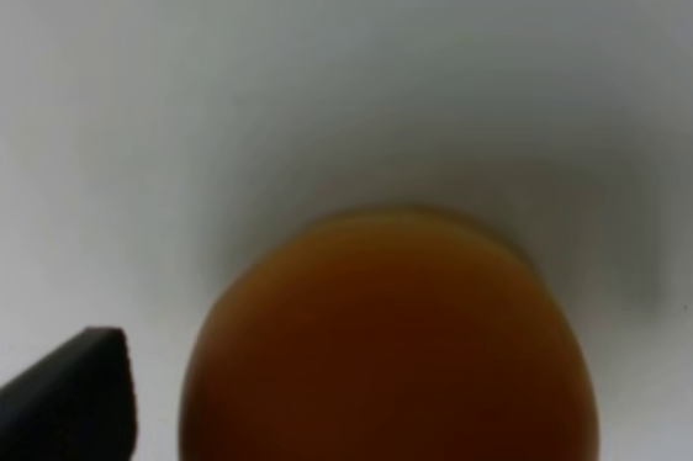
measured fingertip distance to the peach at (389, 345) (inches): 0.5
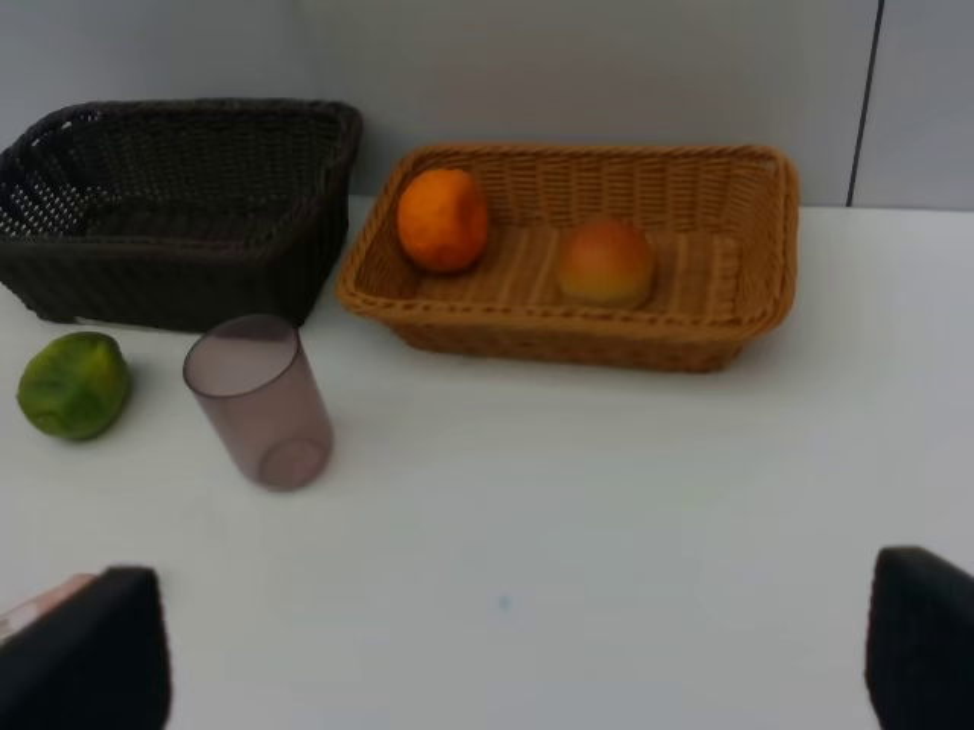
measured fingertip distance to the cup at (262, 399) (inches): 16.5
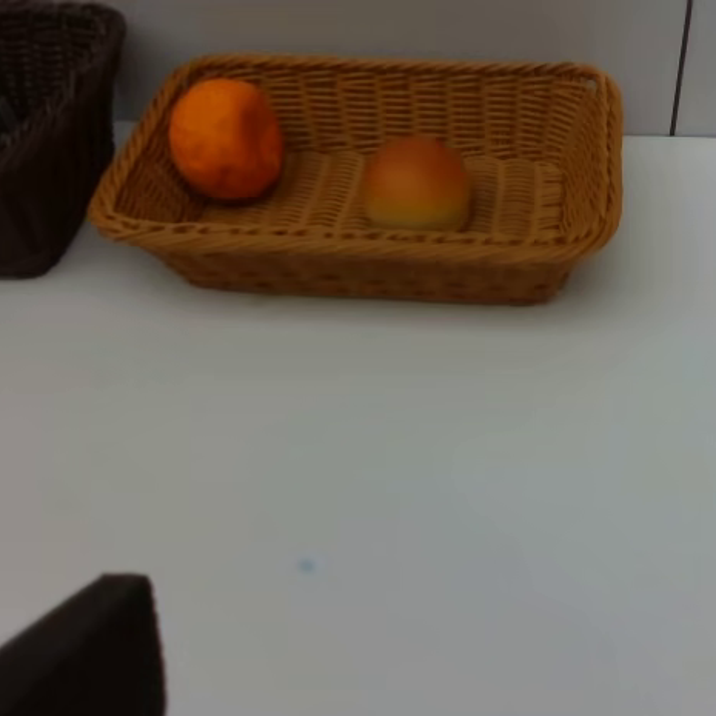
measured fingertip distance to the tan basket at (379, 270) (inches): 16.0
